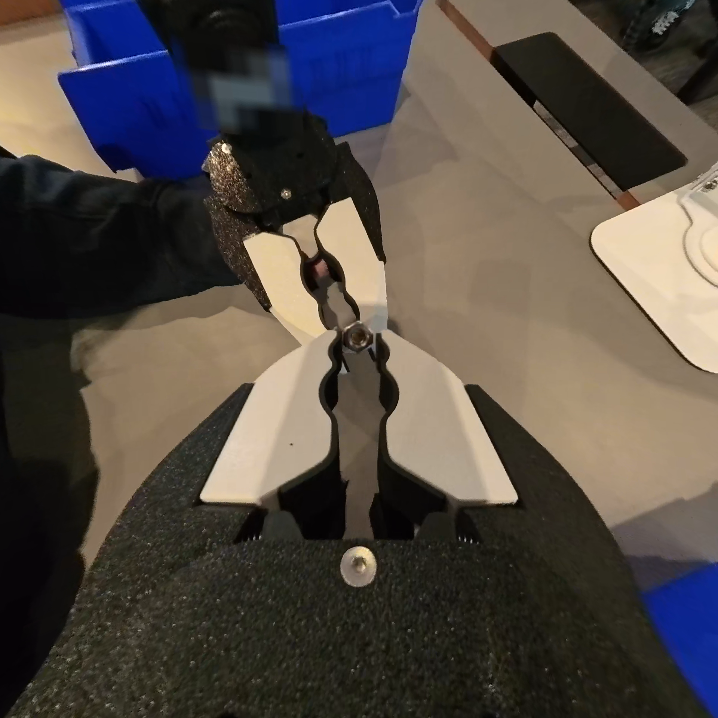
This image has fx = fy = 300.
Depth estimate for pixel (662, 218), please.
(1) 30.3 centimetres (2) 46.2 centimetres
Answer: (1) 30.3 centimetres
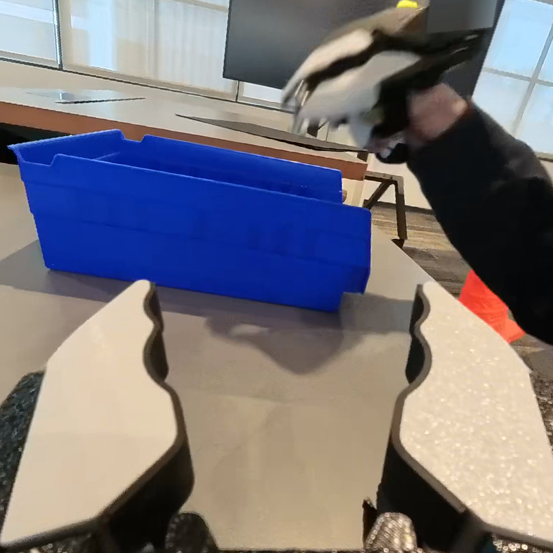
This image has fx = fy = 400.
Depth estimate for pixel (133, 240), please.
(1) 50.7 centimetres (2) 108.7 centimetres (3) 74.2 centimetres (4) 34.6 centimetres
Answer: (4) 34.6 centimetres
